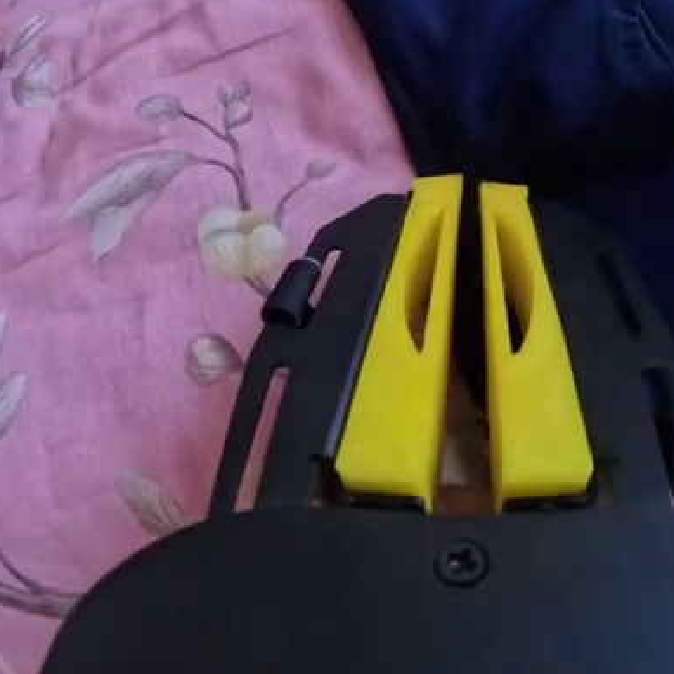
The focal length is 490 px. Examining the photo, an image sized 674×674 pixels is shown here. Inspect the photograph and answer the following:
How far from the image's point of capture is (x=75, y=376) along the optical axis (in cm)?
17.7

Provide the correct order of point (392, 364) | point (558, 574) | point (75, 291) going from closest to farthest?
point (558, 574) → point (392, 364) → point (75, 291)

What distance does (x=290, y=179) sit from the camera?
0.566ft

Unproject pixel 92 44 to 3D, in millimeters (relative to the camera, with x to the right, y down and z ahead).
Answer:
(-140, -138, 218)

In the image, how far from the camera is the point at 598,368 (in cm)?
7.2

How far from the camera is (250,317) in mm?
164

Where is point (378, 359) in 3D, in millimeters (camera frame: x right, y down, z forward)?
(7, 4, 83)

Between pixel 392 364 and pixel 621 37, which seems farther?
pixel 621 37

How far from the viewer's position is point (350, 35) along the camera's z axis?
7.28 inches

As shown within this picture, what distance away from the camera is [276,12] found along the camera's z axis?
195mm

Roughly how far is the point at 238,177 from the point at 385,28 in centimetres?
8.7

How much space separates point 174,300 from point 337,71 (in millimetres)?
110

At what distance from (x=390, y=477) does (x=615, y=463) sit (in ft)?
0.104

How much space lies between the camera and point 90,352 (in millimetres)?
177

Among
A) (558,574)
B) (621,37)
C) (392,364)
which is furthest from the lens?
(621,37)

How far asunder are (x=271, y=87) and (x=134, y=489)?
0.518ft

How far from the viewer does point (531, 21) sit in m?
0.157

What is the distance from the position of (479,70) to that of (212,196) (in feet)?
0.367

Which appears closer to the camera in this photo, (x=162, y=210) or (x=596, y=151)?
(x=596, y=151)

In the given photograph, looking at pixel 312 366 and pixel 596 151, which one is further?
pixel 596 151

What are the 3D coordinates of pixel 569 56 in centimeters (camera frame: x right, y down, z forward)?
(8.4, -10.2, 14.6)

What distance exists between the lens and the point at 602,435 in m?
0.065

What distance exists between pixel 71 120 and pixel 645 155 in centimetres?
25.4
